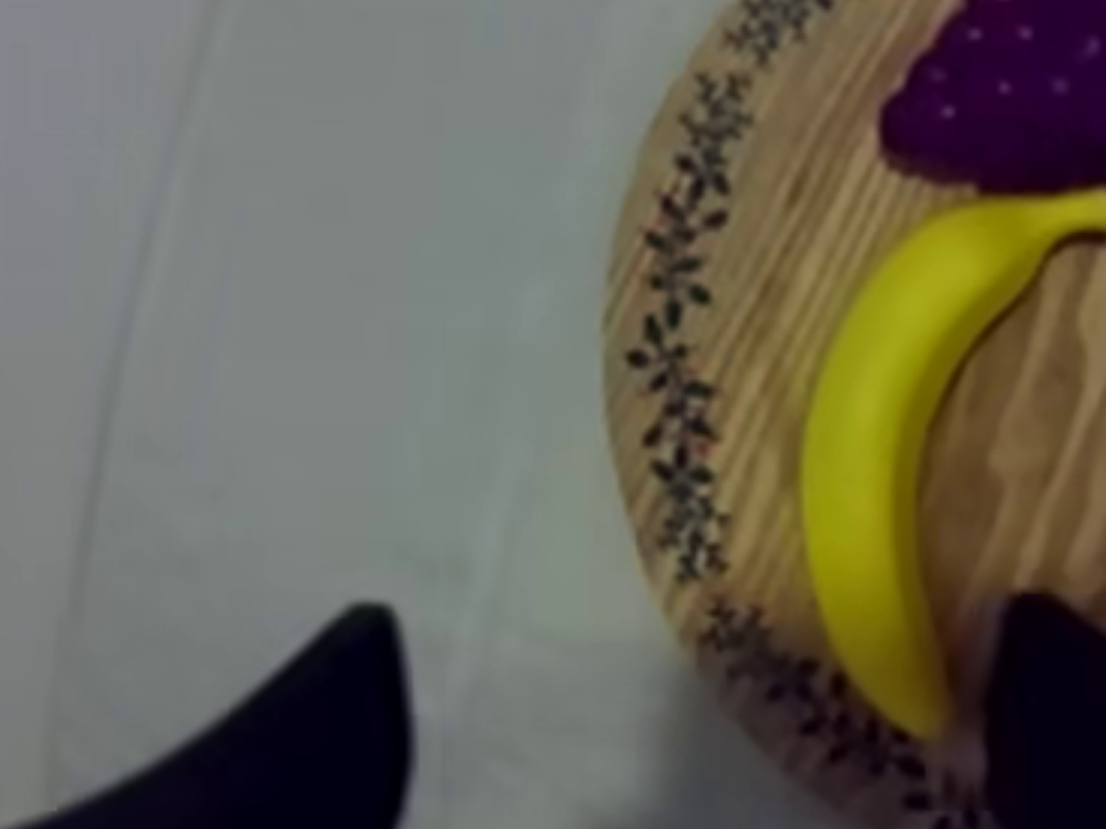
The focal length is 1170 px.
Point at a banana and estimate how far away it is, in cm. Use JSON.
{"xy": [953, 275], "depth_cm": 30.7}
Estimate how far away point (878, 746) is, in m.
0.330
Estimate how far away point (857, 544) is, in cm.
31.0
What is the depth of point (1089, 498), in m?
0.321
